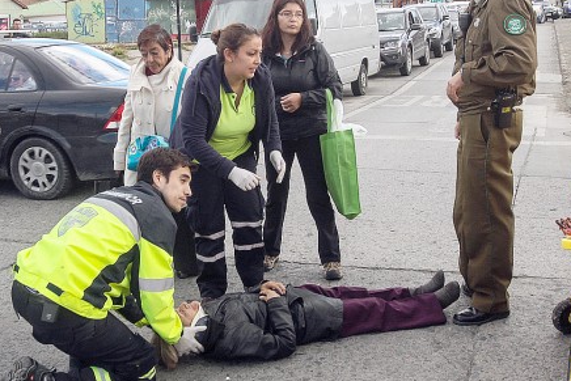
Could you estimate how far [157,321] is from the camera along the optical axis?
149 inches

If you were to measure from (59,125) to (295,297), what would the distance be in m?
4.54

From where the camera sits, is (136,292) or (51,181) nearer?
(136,292)

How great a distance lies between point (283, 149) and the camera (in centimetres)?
561

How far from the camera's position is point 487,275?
14.9 feet

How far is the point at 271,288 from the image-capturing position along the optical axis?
455cm

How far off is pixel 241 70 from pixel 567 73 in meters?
18.8

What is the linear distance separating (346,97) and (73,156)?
10740 millimetres

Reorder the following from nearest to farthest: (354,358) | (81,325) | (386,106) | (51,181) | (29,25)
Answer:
(81,325) < (354,358) < (51,181) < (386,106) < (29,25)

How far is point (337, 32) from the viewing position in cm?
1655

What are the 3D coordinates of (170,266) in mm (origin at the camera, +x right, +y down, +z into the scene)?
(-530, 352, 3797)

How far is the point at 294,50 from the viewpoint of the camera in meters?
5.49

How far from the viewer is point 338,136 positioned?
5365mm

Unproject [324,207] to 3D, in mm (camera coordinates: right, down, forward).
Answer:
(263, 116, 5583)

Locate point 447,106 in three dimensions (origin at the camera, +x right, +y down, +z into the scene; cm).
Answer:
(311, -161, 1581)

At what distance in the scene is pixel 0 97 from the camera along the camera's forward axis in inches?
331

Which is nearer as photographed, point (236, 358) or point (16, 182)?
point (236, 358)

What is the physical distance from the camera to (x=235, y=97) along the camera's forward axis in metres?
4.97

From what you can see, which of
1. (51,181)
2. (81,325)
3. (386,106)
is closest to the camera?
(81,325)

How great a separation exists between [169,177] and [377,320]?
57.9 inches

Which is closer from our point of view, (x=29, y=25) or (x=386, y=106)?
(x=386, y=106)

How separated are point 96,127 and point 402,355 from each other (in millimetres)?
4765

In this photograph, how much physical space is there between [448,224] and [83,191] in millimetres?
4030
